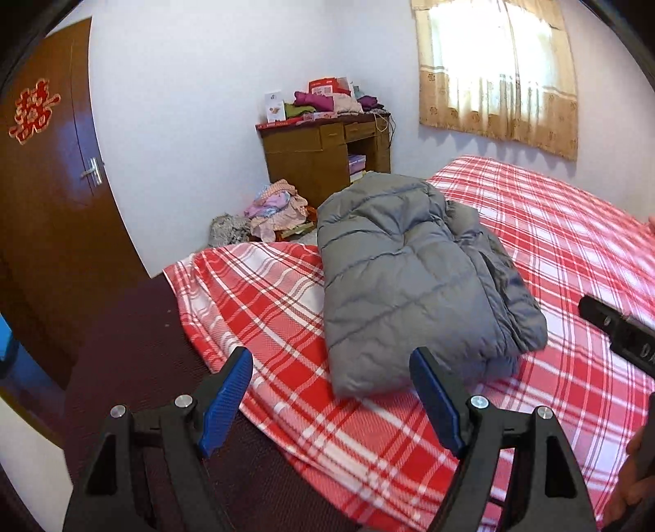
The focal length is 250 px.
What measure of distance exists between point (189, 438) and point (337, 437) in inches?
6.84

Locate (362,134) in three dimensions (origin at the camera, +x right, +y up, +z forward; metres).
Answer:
(0.269, 1.223, 1.824)

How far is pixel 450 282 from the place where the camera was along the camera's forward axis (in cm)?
21.1

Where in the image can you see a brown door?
(45,184)

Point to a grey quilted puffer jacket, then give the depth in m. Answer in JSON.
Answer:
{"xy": [414, 278], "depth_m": 0.223}

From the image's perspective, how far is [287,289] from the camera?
0.371 meters

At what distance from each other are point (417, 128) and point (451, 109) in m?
0.435

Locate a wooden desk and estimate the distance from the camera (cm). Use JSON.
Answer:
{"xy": [324, 160], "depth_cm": 159.4}

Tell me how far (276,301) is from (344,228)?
0.458 feet

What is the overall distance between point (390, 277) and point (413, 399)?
0.405 ft

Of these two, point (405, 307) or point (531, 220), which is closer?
point (405, 307)

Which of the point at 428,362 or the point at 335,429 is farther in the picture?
the point at 335,429

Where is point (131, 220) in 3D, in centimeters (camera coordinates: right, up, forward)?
(-122.0, 37.2, 115.9)

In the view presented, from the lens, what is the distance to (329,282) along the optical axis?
27.1cm

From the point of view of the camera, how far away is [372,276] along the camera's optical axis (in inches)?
9.40

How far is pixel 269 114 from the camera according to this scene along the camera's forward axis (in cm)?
154.6

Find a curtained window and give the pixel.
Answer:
(500, 70)

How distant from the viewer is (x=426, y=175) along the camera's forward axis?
2259 mm

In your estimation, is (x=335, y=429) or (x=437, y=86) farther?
(x=437, y=86)

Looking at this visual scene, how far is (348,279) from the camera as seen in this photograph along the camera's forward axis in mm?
250

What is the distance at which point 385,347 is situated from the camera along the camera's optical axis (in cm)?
19.9
